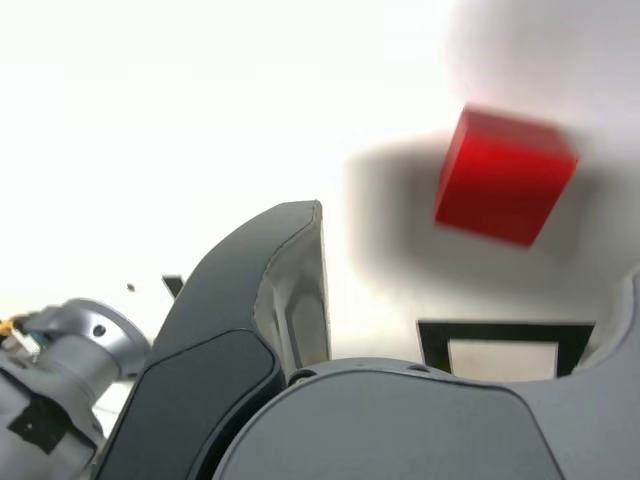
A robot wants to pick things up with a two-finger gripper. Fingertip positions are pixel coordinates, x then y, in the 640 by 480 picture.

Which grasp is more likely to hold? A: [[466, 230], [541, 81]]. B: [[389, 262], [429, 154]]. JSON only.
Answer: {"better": "A", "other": "finger_hits_object"}

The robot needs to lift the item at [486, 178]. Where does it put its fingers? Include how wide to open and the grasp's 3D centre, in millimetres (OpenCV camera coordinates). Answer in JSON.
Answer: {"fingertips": [[404, 162], [605, 133]], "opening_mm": 79, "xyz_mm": [77, -39, 167]}

